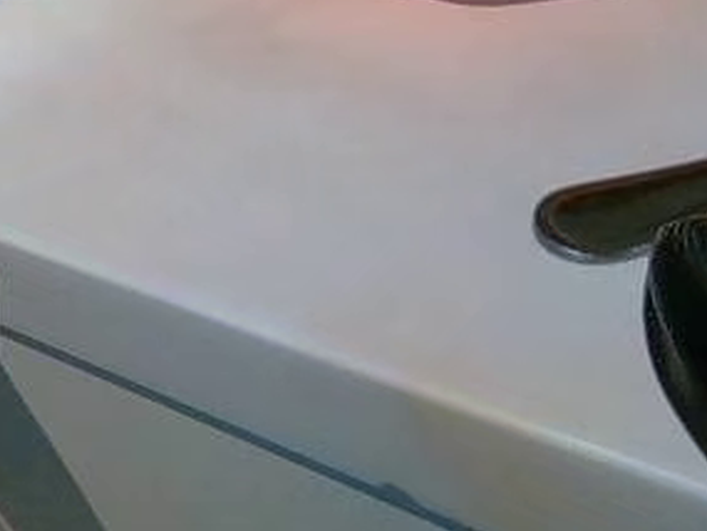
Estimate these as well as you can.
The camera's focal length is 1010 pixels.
Operator: Which lies at the greater depth: the spot at pixel <492, 135> or the spot at pixel <472, 291>?
Robot: the spot at pixel <492, 135>
Operator: For this image, determine the depth of the spot at pixel <658, 348>. In centimetres, please.
Robot: around 10.5 centimeters
Operator: farther from camera: the spot at pixel <6, 140> or the spot at pixel <328, 212>?
Robot: the spot at pixel <6, 140>
Operator: What is the depth value of the spot at pixel <581, 284>? In centimetres, please.
Robot: around 18.1 centimeters
